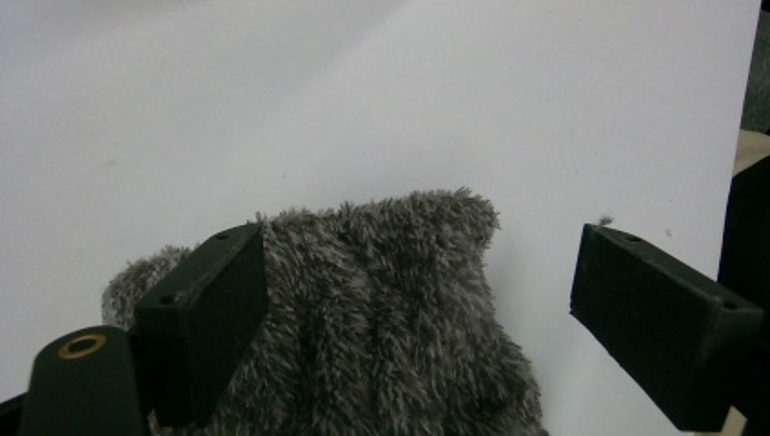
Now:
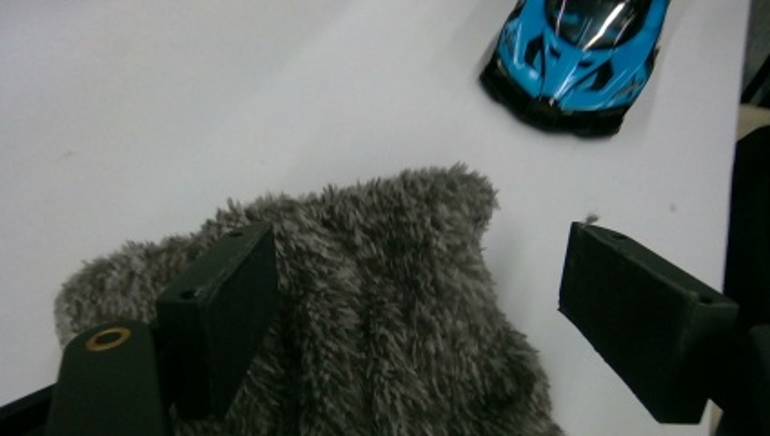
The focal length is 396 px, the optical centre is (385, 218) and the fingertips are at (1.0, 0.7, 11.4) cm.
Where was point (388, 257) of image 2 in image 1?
[396, 270]
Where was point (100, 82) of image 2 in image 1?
[140, 98]
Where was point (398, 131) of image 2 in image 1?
[411, 153]
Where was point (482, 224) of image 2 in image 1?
[483, 242]
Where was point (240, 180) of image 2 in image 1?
[264, 193]
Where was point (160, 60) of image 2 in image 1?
[194, 79]
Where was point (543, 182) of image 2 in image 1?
[546, 204]
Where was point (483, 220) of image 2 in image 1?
[485, 239]
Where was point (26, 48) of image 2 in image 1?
[76, 65]
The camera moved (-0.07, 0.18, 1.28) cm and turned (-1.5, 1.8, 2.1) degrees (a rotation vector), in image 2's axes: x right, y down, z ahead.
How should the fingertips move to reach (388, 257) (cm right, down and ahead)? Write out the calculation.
In image 1: (396, 270)
Lens distortion: small
Corrected for the turn = (396, 270) rotated by (1.5, -1.8, -2.1) degrees = (385, 259)
Disparity in x = 385 - 388 = -3 px, too small to triangulate
Estimated depth ≈ 11.0 cm
Right of the camera = (x - centre x) · depth / focal length = (388 - 385) · 11.0 / 396 = 0.1 cm
Down from the camera = (y - centre y) · depth / focal length = (257 - 218) · 11.0 / 396 = 1.1 cm
From the fingertips = (right, down, depth) - fingertips = (0.1, 1.1, 11.0) - (1.0, 0.7, 11.4) = (-0.9, 0.4, -0.4) cm
If I closed now, would that point be between the fingertips? yes
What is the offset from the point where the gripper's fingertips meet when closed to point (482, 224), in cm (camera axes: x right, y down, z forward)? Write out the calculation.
In image 1: (483, 242)
Lens distortion: small
Corrected for the turn = (483, 242) rotated by (1.5, -1.8, -2.1) degrees = (470, 228)
Disparity in x = 470 - 482 = -12 px
Pixels from centre = 470 - 385 = 85 px
Depth = (focal length · move right - pixels from centre · move ahead) / disparity = (396 · (-0.07) - 85 · 1.28) / (-12) = (-27.72 - 108.8) / (-12) = -136.52 / (-12) = 11.4 cm
Right of the camera = (x - centre x) · depth / focal length = (482 - 385) · 11.4 / 396 = 2.8 cm
Down from the camera = (y - centre y) · depth / focal length = (224 - 218) · 11.4 / 396 = 0.2 cm
From the fingertips = (right, down, depth) - fingertips = (2.8, 0.2, 11.4) - (1.0, 0.7, 11.4) = (1.8, -0.5, 0.0) cm
If I closed now, would that point be between the fingertips? yes
